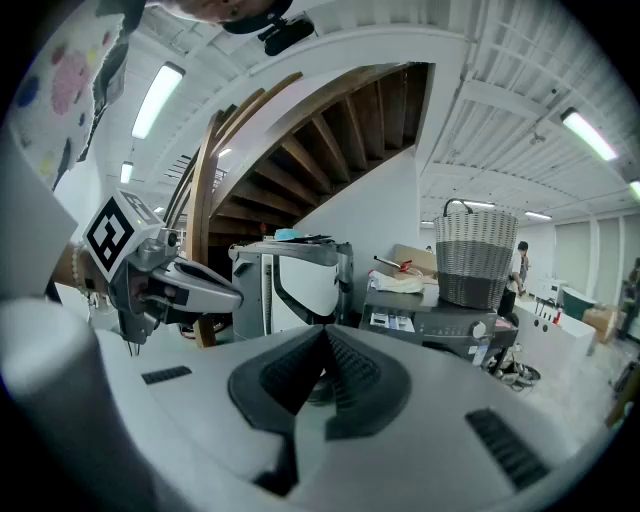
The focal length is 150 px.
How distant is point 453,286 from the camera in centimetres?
54.7

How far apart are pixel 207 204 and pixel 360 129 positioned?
1.62 metres

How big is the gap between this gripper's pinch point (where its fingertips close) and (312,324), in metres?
0.75

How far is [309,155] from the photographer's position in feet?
4.30

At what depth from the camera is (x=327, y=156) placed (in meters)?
1.34

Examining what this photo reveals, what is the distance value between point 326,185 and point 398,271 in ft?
4.33

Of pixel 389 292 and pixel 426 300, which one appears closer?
pixel 426 300

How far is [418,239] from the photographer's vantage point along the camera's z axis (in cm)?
184.5

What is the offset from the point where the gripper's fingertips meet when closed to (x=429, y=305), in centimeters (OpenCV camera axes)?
(46.2, 17.4, 43.8)

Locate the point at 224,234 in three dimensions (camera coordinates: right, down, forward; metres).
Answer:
(-1.213, -0.223, 1.648)

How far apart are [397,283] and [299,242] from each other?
0.61 m

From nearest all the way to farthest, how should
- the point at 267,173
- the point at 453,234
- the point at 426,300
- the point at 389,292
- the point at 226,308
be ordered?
the point at 226,308 → the point at 453,234 → the point at 426,300 → the point at 389,292 → the point at 267,173

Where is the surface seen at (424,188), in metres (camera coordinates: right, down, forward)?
(2.521, -1.597, 3.158)

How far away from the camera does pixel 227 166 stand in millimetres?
1073

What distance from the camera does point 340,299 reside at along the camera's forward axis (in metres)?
1.50

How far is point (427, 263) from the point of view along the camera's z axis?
1615mm

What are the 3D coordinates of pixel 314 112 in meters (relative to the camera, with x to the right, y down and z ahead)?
(-0.056, -0.907, 0.762)

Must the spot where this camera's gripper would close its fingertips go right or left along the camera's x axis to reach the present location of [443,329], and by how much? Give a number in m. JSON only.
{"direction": "right", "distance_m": 0.469}

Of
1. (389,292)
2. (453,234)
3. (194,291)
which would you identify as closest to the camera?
(194,291)

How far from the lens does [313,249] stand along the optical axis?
0.82m

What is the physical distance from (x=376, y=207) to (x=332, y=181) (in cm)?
69.2

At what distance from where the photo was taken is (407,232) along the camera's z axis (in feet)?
6.10

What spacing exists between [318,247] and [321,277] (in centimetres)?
17.3

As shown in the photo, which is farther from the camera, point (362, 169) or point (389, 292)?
point (362, 169)

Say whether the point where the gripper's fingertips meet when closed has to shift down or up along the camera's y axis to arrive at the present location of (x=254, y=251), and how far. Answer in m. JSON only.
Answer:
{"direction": "up", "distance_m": 0.059}

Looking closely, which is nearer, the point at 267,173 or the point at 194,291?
the point at 194,291

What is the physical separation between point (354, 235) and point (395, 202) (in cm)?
71.7
